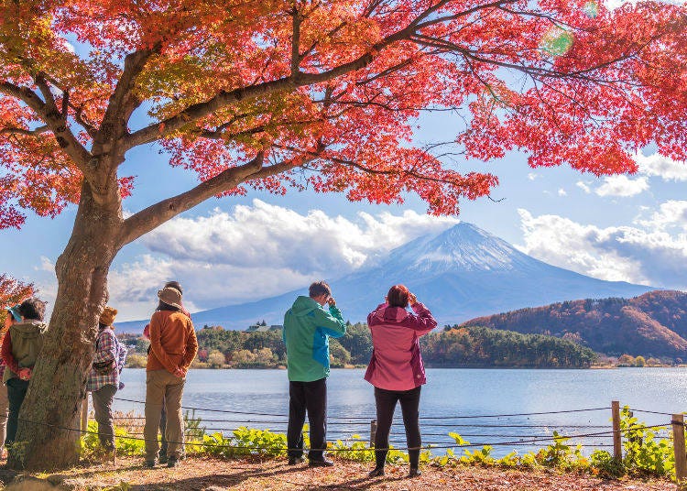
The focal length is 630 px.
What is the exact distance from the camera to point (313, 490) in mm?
6051

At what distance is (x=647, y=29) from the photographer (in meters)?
7.18

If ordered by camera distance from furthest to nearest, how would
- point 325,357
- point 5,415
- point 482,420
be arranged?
point 482,420 > point 5,415 > point 325,357

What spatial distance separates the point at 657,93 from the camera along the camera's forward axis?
7328 mm

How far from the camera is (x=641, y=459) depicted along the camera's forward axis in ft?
24.6

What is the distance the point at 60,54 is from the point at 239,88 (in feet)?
7.17

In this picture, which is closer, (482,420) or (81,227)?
(81,227)

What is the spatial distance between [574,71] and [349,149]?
341 cm

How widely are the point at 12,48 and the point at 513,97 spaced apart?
644 centimetres

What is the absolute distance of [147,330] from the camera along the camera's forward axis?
23.2 ft

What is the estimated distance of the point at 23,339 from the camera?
762cm

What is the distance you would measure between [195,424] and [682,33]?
8.69 m

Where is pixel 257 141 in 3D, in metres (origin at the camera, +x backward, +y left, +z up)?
(-8.33, 1.14, 1.38)

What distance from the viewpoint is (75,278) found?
756cm

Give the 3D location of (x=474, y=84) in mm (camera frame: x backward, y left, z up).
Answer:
(-9383, -1952, 2404)

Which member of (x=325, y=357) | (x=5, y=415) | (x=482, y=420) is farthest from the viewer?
(x=482, y=420)

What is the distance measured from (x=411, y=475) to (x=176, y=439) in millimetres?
2641

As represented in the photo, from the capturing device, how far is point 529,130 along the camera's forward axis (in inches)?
354

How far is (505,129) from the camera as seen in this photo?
930cm

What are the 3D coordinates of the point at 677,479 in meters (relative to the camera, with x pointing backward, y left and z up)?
(-6.39, -3.40, -2.38)

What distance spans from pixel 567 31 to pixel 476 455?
5.39 metres

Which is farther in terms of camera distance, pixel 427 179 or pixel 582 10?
pixel 427 179
